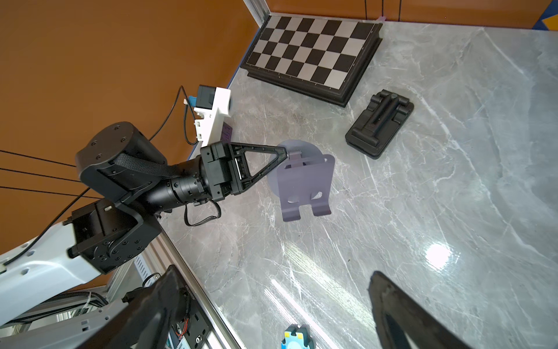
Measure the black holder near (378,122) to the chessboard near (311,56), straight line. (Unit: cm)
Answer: Estimated: 21.6 centimetres.
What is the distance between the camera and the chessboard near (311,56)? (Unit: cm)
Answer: About 44.7 centimetres.
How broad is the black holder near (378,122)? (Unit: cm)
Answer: It's about 7.0 centimetres across.
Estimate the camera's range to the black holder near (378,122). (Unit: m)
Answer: That's 0.349 metres.
